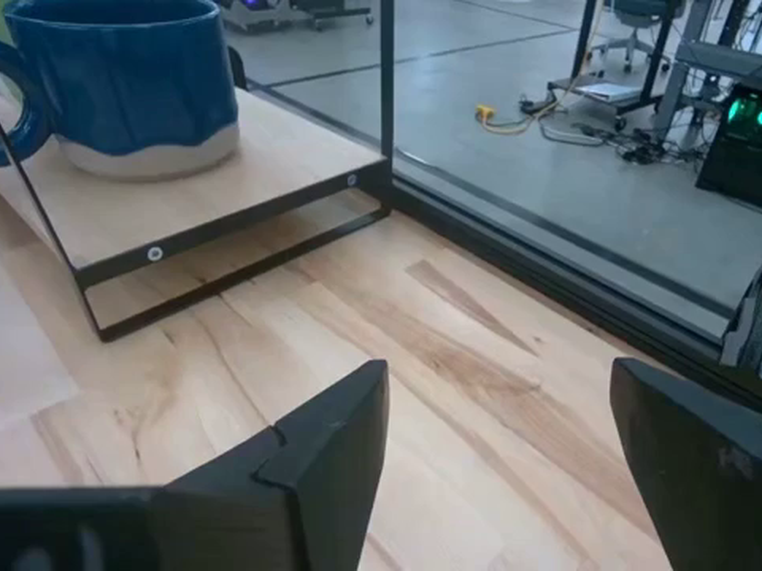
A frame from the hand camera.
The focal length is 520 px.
**Question:** If I want the jaws centered on the blue mug vertically in the wrist view, how far up or down do I go?
1. down 7.2 centimeters
2. up 7.2 centimeters
**Answer:** 2

**Question:** How far does the arm still need to advance before the fingertips are even with the blue mug?
1. 11.6 centimeters
2. 19.6 centimeters
**Answer:** 2

**Question:** Checking alignment with the blue mug: does the arm go left or right?
1. right
2. left
**Answer:** 2

